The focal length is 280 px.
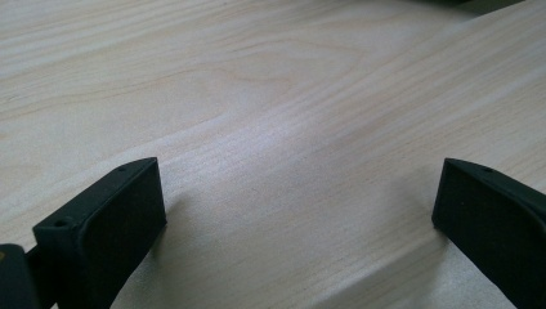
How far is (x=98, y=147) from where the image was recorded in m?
0.121

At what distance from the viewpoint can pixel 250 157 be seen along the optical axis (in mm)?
118

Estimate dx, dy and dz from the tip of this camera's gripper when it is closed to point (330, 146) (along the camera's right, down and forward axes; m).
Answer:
(0.015, -0.011, 0.007)

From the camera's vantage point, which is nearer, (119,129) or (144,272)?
(144,272)

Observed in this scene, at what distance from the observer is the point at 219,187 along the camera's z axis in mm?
112

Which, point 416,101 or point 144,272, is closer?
point 144,272

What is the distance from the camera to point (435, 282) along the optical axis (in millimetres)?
97

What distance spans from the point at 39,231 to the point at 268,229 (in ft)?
0.228

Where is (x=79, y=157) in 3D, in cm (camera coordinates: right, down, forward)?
(-8.3, 0.1, 11.9)

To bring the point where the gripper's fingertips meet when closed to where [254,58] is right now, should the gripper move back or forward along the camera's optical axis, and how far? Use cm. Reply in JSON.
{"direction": "forward", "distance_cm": 3.0}

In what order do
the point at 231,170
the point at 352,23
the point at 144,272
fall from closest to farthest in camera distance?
the point at 144,272 < the point at 231,170 < the point at 352,23

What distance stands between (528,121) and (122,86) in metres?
0.191

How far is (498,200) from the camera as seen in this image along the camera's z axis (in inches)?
2.55

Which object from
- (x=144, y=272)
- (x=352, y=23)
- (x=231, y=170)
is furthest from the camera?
(x=352, y=23)

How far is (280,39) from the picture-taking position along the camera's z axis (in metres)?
0.150

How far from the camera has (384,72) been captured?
14.0 centimetres

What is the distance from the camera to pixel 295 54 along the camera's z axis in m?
0.145

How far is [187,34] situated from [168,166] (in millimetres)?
79

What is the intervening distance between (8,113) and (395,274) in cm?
18.0

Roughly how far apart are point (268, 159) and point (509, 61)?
136 mm

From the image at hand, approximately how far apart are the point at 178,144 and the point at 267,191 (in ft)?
0.144

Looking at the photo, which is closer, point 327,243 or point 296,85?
point 327,243

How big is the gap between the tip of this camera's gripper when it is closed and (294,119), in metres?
0.027

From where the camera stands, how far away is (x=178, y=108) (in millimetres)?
129

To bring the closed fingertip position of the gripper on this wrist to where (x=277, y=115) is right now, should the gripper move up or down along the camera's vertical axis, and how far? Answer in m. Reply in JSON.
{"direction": "up", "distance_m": 0.025}

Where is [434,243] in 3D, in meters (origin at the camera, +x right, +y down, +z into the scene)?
(0.059, 0.033, 0.102)

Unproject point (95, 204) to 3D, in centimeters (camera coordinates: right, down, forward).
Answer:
(-3.8, 1.1, 5.9)
